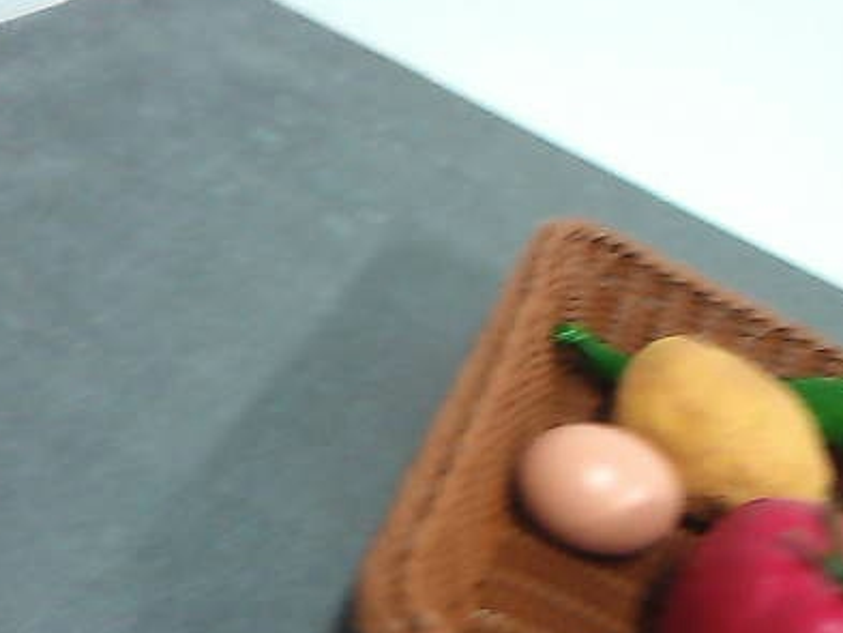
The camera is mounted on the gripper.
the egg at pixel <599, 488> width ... 4.3 centimetres
